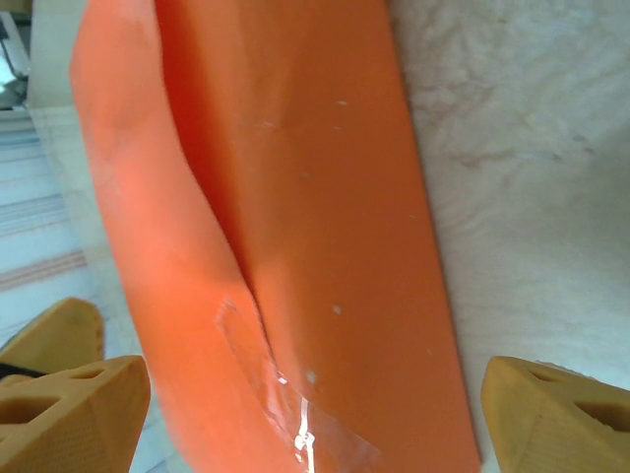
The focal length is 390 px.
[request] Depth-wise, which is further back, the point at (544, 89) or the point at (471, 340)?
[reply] The point at (471, 340)
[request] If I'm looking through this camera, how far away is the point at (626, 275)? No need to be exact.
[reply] Around 101 millimeters
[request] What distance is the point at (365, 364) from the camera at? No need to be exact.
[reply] Around 114 millimeters
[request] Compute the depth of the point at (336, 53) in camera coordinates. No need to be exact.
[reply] Around 106 millimeters
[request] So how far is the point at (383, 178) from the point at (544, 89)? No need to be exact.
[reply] Around 48 millimeters
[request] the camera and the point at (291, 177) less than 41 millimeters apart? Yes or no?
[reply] No
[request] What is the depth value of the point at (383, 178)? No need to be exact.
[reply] Around 118 millimeters
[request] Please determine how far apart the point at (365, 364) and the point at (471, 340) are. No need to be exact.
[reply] Around 50 millimeters
